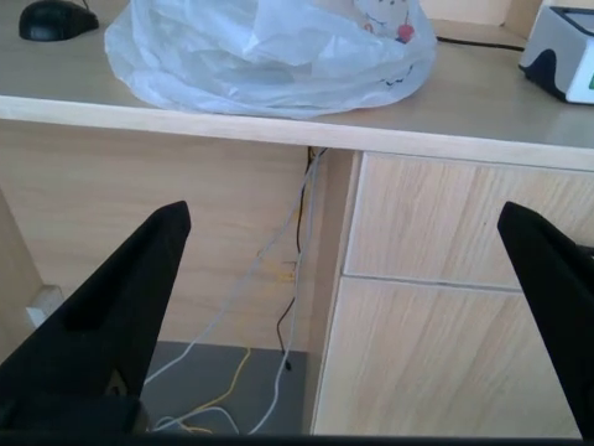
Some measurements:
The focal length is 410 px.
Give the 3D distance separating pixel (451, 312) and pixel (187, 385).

approx 34.4 inches

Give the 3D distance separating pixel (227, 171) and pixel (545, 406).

approx 25.7 inches

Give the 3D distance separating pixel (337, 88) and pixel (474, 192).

approx 5.3 inches

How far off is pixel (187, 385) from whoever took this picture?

I'd estimate 42.4 inches.

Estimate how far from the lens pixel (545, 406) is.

Roughly 19.4 inches from the viewpoint.

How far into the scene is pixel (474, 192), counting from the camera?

It's roughly 12.2 inches from the lens.

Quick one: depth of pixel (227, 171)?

Depth: 32.1 inches.

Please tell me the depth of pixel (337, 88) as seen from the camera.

11.1 inches, roughly.

